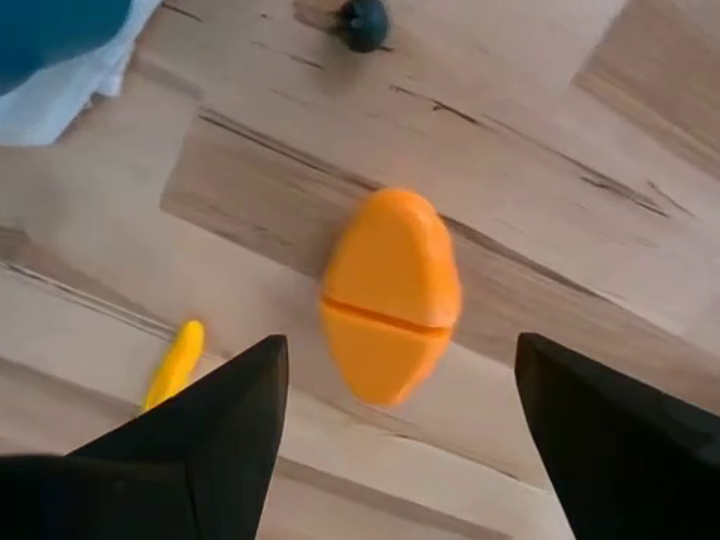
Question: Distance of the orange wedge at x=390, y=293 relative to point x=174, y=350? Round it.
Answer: About 4 inches.

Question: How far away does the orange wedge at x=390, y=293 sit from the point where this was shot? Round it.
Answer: 6 inches from the camera.

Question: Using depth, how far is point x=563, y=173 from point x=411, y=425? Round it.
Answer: Straight line: 5 inches.

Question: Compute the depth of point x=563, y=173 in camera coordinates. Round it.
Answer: Somewhere near 6 inches.

